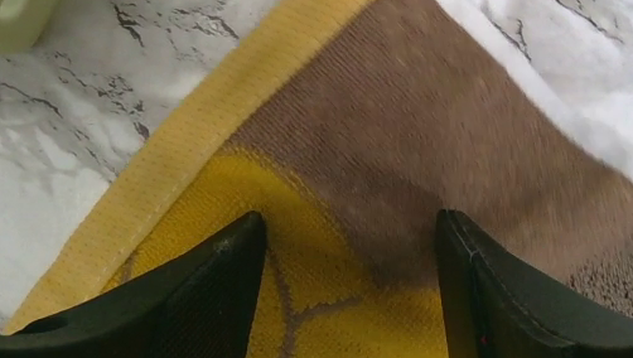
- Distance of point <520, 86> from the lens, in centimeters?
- 15 cm.
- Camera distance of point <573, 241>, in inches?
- 6 in.
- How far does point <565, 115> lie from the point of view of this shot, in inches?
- 6 in.
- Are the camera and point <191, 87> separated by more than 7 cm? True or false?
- True.
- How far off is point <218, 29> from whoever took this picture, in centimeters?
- 15 cm.
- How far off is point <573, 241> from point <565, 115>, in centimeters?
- 4 cm.
